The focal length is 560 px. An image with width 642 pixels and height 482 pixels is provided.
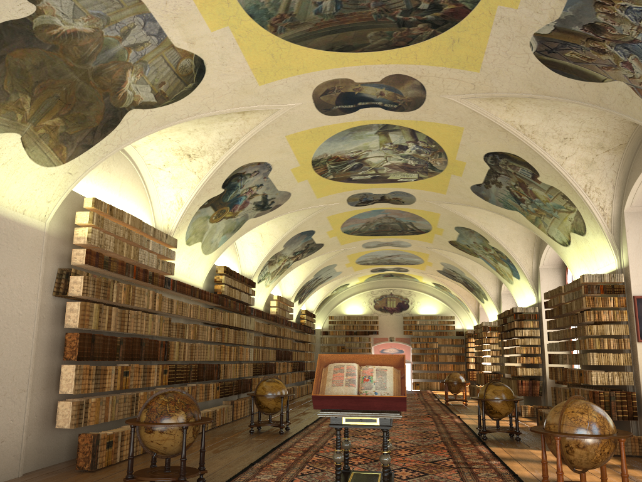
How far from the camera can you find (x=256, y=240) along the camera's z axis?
834 inches

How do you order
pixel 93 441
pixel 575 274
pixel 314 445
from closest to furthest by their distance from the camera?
pixel 93 441
pixel 314 445
pixel 575 274

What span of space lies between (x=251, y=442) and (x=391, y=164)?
8539mm

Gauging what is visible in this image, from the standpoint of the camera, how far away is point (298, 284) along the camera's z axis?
2922 centimetres

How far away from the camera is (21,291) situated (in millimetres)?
9017

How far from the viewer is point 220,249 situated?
17.5 m

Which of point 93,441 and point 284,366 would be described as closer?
point 93,441

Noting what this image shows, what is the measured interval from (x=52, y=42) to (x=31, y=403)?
5790mm

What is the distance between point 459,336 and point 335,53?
3003cm

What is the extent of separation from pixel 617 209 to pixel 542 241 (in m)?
7.08

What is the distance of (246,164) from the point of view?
14.1 meters

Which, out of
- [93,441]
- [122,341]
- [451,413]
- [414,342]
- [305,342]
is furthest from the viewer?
[414,342]

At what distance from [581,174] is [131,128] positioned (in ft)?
31.6

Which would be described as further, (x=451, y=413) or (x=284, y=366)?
(x=284, y=366)

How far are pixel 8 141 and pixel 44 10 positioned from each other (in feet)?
6.86

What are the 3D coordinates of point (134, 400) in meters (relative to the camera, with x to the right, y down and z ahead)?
(-3.90, 3.10, 11.61)

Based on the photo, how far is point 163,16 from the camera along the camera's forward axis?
833cm

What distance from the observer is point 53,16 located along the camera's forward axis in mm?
7374

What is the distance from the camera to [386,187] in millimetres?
18407

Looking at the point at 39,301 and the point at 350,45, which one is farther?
the point at 350,45

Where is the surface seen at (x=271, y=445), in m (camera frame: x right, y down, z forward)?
(-1.12, 4.33, 12.48)

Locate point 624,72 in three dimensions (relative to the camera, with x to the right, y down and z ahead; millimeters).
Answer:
(4646, -2750, 8519)

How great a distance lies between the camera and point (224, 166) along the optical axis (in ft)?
44.7
